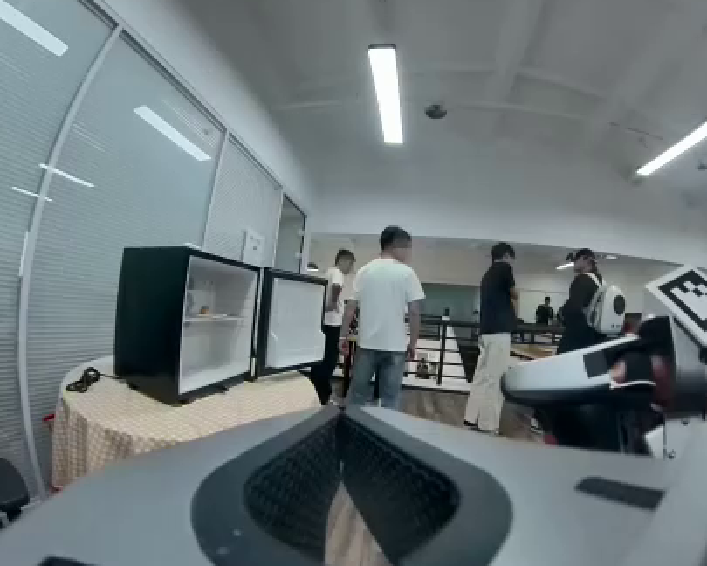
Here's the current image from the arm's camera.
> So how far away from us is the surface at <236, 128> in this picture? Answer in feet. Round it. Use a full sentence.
From where the picture was taken, the surface at <236, 128> is about 6 feet away.
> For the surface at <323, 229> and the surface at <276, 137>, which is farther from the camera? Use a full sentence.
Of the surface at <323, 229> and the surface at <276, 137>, the one farther from the camera is the surface at <323, 229>.
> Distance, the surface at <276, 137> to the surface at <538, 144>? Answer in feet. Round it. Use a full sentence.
Measured in 3D, the distance from the surface at <276, 137> to the surface at <538, 144> is 12 feet.
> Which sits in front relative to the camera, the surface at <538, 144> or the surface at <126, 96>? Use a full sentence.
Between the surface at <538, 144> and the surface at <126, 96>, the lens is nearest to the surface at <126, 96>.
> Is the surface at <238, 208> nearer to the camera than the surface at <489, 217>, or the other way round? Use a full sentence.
Of the two, the surface at <489, 217> and the surface at <238, 208>, the one nearest the camera is the surface at <238, 208>.
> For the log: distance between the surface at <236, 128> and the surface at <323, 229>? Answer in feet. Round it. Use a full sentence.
The real-world distance between the surface at <236, 128> and the surface at <323, 229> is approximately 7 feet.
